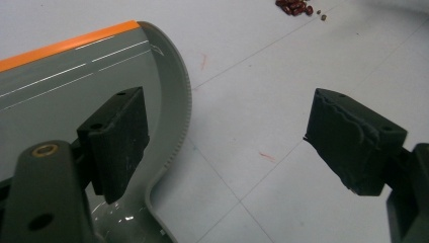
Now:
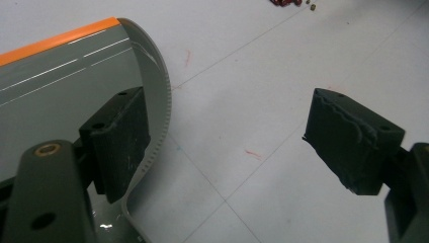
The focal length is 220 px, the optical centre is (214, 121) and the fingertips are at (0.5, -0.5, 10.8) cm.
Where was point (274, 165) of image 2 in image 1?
[287, 168]
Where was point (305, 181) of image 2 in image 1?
[316, 184]
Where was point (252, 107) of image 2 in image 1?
[266, 111]
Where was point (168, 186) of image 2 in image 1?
[185, 185]
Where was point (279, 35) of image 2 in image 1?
[291, 43]
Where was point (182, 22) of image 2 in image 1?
[199, 27]
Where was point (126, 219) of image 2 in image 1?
[149, 212]
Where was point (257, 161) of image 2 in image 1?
[271, 163]
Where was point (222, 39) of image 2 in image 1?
[236, 45]
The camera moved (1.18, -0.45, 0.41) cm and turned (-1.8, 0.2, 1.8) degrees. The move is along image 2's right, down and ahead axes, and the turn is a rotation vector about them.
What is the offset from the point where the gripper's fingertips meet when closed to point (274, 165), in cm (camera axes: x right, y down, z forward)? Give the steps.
In image 1: (287, 168)
Lens distortion: small
With the camera's turn undone = (287, 168) rotated by (1.8, -0.2, -1.8) degrees = (287, 158)
Shift in x = 287 − 274 = 13 px
Pixels from centre = 287 − 214 = 73 px
Depth = (focal length × move right − pixels from centre × move ahead) ÷ shift = (220 × 1.18 − 73 × 0.41) ÷ 13 = (259.6 − 29.93) ÷ 13 = 229.67 ÷ 13 = 17.7 cm
Right of the camera = (x − centre x) × depth ÷ focal length = (274 − 214) × 17.7 ÷ 220 = 4.8 cm
Down from the camera = (y − centre y) × depth ÷ focal length = (165 − 121) × 17.7 ÷ 220 = 3.5 cm
From the fingertips = (right, down, depth) − fingertips = (4.8, 3.5, 17.7) − (0.5, -0.5, 10.8) = (4.3, 4.0, 6.9) cm
If I closed now, would that point be between the fingertips? no
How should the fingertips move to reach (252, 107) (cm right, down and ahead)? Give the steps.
In image 1: (266, 111)
Lens distortion: small
With the camera's turn undone = (266, 111) rotated by (1.8, -0.2, -1.8) degrees = (265, 102)
Shift in x = 265 − 252 = 13 px
Pixels from centre = 265 − 214 = 51 px
Depth = (focal length × move right − pixels from centre × move ahead) ÷ shift = (220 × 1.18 − 51 × 0.41) ÷ 13 = (259.6 − 20.91) ÷ 13 = 238.69 ÷ 13 = 18.4 cm
Right of the camera = (x − centre x) × depth ÷ focal length = (252 − 214) × 18.4 ÷ 220 = 3.2 cm
Down from the camera = (y − centre y) × depth ÷ focal length = (107 − 121) × 18.4 ÷ 220 = -1.2 cm
From the fingertips = (right, down, depth) − fingertips = (3.2, -1.2, 18.4) − (0.5, -0.5, 10.8) = (2.7, -0.7, 7.6) cm
If I closed now, would that point be between the fingertips? no
